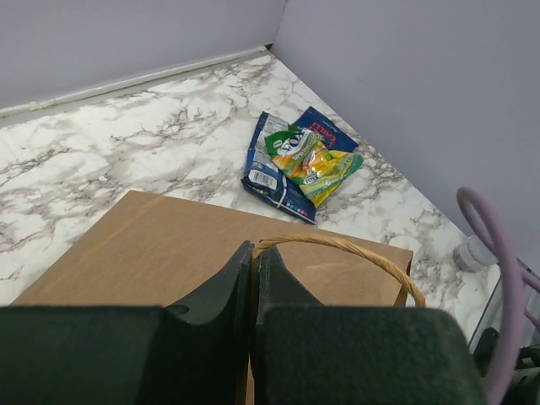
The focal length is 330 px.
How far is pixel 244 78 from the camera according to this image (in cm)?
71.7

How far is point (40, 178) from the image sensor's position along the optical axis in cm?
44.9

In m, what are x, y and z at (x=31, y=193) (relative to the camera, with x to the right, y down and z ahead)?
(-0.320, -0.018, 0.433)

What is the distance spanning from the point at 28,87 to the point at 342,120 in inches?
23.65

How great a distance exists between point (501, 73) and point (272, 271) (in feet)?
2.10

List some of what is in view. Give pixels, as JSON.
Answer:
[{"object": "twisted paper handle", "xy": [354, 249]}]

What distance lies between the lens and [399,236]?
0.61m

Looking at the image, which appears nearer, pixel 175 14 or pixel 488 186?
pixel 175 14

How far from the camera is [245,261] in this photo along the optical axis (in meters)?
0.12

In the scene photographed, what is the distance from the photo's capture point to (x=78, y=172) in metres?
0.47

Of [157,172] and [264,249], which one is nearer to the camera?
[264,249]

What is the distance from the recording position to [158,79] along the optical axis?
0.63 meters

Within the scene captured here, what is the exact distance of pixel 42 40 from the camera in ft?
1.52

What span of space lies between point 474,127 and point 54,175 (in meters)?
0.71

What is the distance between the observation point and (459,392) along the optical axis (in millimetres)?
28

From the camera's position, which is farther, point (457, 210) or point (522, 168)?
point (457, 210)

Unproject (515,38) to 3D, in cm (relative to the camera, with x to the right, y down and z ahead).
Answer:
(38.5, -26.8, 52.1)

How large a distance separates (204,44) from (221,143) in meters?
0.25
